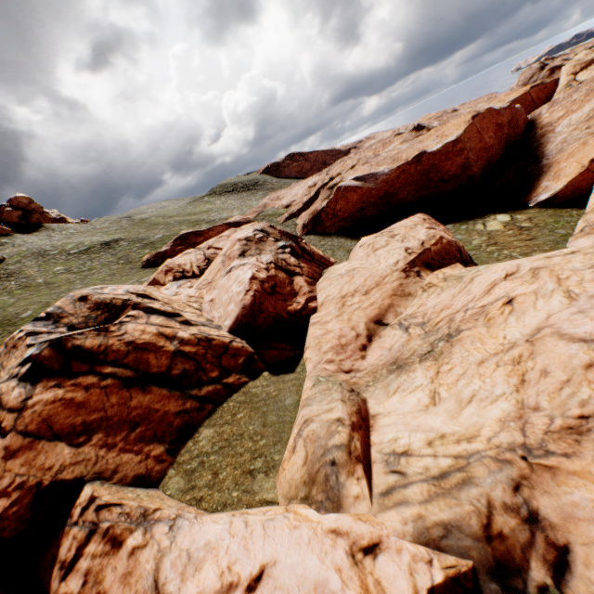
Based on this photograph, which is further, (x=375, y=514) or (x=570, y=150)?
(x=570, y=150)

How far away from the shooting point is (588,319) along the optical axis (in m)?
10.1

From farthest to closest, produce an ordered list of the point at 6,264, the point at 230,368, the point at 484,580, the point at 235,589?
the point at 6,264, the point at 230,368, the point at 235,589, the point at 484,580

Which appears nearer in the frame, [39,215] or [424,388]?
[424,388]

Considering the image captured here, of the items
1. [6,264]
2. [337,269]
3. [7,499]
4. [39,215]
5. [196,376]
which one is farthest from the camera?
[39,215]

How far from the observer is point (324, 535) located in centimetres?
862

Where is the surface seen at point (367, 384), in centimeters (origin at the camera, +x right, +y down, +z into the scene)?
(366, 458, 1552)

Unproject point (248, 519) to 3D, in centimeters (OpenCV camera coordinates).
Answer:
(-167, 761, 1016)

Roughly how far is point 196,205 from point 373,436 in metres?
68.5

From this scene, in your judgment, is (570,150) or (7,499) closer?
(7,499)

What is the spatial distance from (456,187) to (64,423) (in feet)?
158

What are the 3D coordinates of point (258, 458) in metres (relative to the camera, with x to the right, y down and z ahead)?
(-1.73, 7.28, 13.35)

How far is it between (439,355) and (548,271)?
5.57 meters

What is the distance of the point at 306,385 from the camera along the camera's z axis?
51.7ft

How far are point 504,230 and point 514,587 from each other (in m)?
30.2

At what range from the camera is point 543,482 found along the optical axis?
854 cm

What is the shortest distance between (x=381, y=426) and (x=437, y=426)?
2212 millimetres

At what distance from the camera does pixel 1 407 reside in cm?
1313

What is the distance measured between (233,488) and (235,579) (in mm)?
3759

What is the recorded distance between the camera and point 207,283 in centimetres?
2745

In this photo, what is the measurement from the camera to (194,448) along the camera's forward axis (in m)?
14.4

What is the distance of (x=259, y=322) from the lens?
800 inches

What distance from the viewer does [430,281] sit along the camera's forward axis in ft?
67.0
